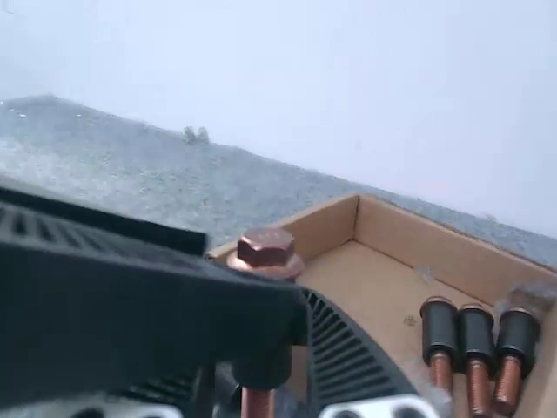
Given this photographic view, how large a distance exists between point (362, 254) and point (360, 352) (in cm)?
21.5

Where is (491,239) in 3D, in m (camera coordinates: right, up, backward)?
(0.185, -0.027, -0.357)

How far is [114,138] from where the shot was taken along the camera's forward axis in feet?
1.565

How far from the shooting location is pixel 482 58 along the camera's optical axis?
0.360 m

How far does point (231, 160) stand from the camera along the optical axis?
464 millimetres

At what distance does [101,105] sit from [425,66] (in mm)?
451

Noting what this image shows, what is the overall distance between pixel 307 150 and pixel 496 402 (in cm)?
33.0

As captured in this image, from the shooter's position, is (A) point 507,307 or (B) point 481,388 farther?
(A) point 507,307

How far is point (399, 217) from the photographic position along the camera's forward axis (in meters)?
0.285

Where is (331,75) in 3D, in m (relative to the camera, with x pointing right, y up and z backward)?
(0.047, 0.145, -0.424)

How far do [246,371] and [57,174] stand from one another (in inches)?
12.95

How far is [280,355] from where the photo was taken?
118 mm

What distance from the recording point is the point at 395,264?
29.4cm

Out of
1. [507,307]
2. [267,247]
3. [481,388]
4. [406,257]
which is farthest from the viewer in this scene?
[406,257]

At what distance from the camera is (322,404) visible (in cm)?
7.7

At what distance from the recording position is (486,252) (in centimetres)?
25.1

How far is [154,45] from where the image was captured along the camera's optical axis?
506 mm

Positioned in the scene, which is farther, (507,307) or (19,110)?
(19,110)

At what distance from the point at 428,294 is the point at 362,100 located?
0.231 m

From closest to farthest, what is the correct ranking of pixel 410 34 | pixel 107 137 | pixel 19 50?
pixel 410 34 → pixel 107 137 → pixel 19 50

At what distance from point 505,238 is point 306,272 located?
8.33 inches

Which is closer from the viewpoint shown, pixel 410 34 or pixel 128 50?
pixel 410 34

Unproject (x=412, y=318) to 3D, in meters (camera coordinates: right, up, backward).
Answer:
(0.077, -0.067, -0.242)
